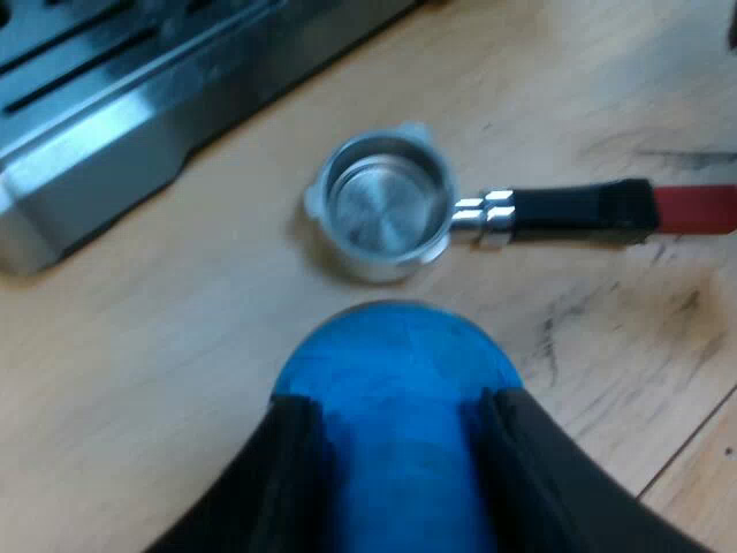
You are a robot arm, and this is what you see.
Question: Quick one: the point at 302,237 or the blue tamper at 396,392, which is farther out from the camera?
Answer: point at 302,237

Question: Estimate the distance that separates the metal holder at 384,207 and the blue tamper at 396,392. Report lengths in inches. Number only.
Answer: 8.2

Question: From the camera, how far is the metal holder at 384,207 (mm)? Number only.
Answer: 311

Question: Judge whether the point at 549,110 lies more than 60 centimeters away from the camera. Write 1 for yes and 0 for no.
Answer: 0

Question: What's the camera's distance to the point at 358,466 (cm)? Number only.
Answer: 9.8

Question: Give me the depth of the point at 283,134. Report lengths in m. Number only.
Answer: 0.337

